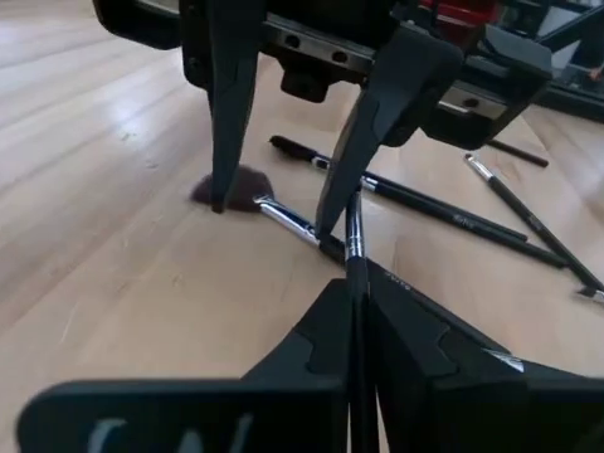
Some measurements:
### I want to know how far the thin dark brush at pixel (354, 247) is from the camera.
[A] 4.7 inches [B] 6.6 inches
[A]

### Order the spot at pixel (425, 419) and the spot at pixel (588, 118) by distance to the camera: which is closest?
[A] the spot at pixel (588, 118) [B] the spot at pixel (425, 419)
[B]

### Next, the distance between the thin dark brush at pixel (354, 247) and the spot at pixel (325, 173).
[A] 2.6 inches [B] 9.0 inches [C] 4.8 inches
[C]

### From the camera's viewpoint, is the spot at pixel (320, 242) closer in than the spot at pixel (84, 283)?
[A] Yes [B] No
[B]

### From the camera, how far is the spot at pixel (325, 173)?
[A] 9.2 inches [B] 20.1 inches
[A]

